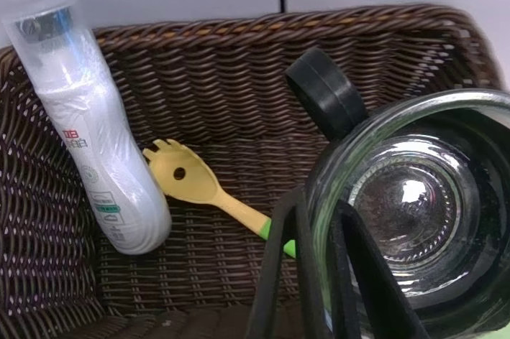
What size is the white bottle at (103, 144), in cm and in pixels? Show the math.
Real size ≈ 14.7 cm
Opposite edges: (39, 11), (153, 248)
Size in the image = √((153 - 39)² + (248 - 11)²) = 263 px
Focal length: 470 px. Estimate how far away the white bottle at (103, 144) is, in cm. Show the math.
Depth = focal length × real size / size in the image = 470 × 14.7 / 263 = 26.3 cm
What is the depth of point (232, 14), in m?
0.27
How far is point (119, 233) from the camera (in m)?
0.29
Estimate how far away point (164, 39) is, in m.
0.27
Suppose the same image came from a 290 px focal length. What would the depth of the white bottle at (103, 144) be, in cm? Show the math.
Depth = focal length × real size / size in the image = 290 × 14.7 / 263 = 16.2 cm
